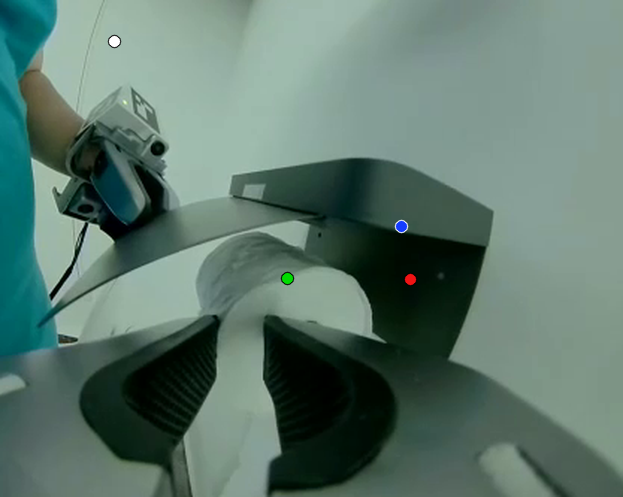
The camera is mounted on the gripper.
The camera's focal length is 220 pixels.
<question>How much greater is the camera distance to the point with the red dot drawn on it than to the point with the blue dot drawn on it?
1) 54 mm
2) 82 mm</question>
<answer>2</answer>
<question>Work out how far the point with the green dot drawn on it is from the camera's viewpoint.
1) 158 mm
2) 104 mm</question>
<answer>2</answer>
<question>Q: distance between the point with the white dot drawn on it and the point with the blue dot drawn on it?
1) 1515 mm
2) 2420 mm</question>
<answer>1</answer>
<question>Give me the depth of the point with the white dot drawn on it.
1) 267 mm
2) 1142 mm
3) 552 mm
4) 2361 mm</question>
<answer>3</answer>
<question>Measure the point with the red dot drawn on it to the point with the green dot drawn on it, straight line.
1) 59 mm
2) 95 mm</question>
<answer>2</answer>
